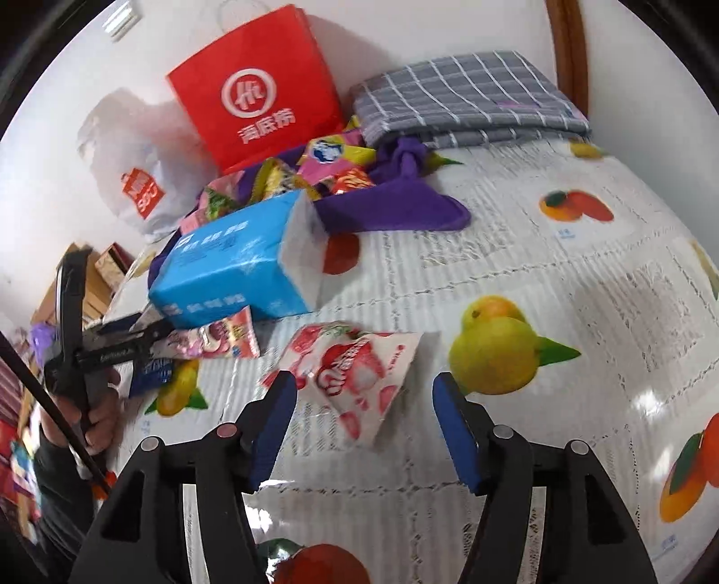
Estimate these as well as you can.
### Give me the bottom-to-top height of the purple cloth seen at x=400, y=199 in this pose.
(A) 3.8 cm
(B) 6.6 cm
(A) 3.8 cm

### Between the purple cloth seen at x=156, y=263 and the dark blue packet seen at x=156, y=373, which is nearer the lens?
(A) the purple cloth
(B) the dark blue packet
(B) the dark blue packet

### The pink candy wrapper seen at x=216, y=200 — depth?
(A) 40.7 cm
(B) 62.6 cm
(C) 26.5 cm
(C) 26.5 cm

